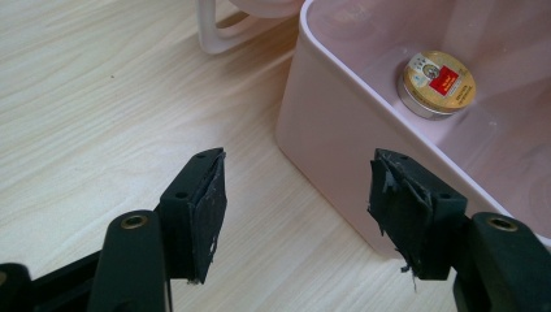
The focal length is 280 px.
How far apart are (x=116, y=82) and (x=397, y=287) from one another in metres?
0.292

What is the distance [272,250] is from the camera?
213 millimetres

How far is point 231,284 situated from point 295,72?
151 mm

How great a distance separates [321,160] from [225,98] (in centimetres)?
11.7

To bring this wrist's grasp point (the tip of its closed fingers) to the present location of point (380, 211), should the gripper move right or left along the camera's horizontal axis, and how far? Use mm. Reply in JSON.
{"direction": "right", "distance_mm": 25}

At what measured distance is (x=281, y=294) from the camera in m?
0.202

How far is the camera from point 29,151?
217mm

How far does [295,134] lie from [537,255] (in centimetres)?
15.6

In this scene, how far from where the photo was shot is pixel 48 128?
227 millimetres

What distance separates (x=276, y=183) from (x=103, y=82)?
7.06 inches

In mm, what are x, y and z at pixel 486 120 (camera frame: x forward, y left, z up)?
(291, -220, 37)

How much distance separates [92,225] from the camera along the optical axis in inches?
7.99

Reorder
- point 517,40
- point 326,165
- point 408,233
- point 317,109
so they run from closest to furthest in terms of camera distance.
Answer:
point 408,233
point 317,109
point 326,165
point 517,40

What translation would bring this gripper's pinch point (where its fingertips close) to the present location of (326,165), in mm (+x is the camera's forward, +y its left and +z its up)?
(82, -26, 1)

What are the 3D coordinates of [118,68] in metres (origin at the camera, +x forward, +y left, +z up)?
(0.259, 0.145, 0.081)

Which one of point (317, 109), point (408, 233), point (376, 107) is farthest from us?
point (317, 109)

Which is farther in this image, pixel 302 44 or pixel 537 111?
pixel 537 111

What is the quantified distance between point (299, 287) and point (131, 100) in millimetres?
209

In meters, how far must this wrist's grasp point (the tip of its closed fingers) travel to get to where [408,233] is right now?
0.047

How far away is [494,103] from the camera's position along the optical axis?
11.25 inches

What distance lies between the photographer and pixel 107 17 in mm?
282

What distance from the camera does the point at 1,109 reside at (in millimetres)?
228

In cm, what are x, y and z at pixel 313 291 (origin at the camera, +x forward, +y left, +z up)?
(20.6, -2.8, -9.9)

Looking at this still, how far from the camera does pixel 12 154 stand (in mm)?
215

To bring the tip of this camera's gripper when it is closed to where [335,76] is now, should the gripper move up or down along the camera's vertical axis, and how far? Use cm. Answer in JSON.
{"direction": "up", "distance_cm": 4.5}

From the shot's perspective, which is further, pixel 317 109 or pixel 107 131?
pixel 107 131

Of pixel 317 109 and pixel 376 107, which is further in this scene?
pixel 317 109
